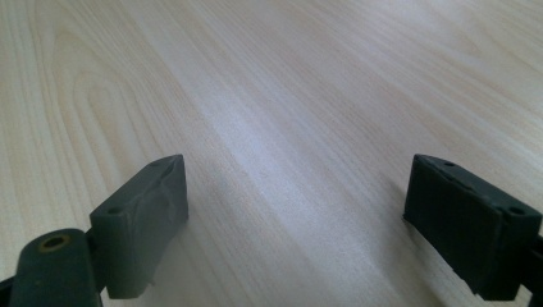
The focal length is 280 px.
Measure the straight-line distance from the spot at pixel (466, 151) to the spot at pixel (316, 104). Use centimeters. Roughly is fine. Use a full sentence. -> The spot at pixel (316, 104) lies at a distance from the spot at pixel (466, 151) of about 6 centimeters.
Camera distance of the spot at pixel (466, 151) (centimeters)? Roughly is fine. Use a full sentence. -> The camera sees the spot at pixel (466, 151) at a depth of 11 centimeters.
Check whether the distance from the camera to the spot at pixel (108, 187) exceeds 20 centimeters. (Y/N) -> N
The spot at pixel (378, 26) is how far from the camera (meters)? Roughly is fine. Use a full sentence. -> The camera sees the spot at pixel (378, 26) at a depth of 0.15 meters.
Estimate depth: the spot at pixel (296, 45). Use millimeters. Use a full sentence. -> The depth of the spot at pixel (296, 45) is 145 millimeters.
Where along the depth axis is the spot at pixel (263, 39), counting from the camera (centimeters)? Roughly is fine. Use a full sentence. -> The spot at pixel (263, 39) is at a depth of 15 centimeters.
